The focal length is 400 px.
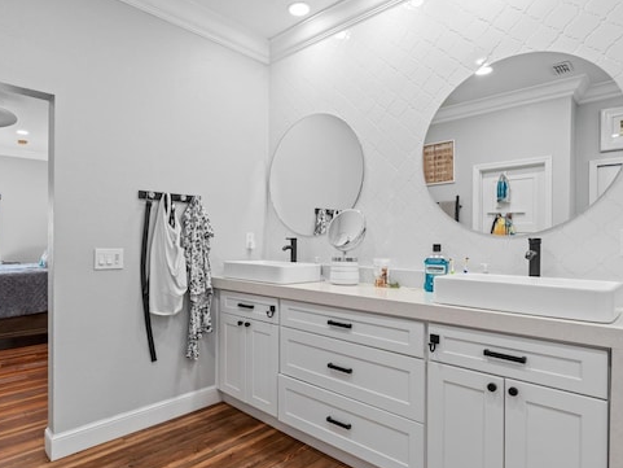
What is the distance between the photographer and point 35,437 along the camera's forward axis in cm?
229

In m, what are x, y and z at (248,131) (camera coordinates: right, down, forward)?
(-0.51, -0.81, 3.18)

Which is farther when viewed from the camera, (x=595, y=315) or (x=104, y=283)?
(x=104, y=283)

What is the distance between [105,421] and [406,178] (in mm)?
2329

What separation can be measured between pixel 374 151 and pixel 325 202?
508 millimetres

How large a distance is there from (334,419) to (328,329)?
1.54 ft

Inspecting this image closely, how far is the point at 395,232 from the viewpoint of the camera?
257cm

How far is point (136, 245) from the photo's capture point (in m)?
2.46

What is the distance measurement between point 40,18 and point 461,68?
90.8 inches

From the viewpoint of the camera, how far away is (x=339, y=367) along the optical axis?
2125 millimetres

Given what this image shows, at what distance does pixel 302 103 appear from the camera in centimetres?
311

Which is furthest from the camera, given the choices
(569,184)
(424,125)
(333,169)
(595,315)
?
(333,169)

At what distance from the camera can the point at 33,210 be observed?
6.67m

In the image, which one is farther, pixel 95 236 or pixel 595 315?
pixel 95 236

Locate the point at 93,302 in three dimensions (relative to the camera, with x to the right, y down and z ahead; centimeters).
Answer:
(-128, 40, 224)

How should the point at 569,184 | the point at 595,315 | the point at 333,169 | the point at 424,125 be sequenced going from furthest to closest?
the point at 333,169, the point at 424,125, the point at 569,184, the point at 595,315

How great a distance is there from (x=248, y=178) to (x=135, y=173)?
948mm

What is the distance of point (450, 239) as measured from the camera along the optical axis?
2.35 meters

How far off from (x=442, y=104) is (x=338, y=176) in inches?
31.6

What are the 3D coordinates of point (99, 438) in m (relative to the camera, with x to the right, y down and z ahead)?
(-1.25, 1.20, 2.24)

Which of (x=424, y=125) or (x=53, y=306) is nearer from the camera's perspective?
(x=53, y=306)

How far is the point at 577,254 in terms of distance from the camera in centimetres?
198

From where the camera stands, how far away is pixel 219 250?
2976mm
